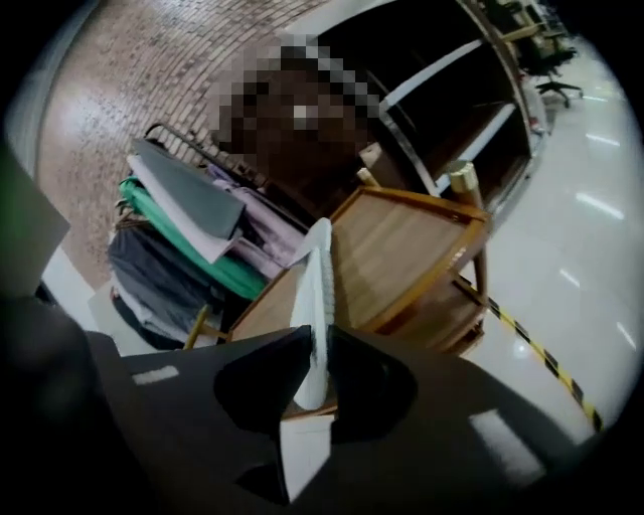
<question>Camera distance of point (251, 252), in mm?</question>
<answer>456 mm</answer>
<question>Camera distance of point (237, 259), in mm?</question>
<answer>455 mm</answer>
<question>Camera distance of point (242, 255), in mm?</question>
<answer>453 mm</answer>
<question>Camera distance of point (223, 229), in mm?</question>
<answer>361 mm</answer>
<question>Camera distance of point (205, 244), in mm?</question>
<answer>347 mm</answer>
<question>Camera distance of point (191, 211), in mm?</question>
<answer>326 mm</answer>
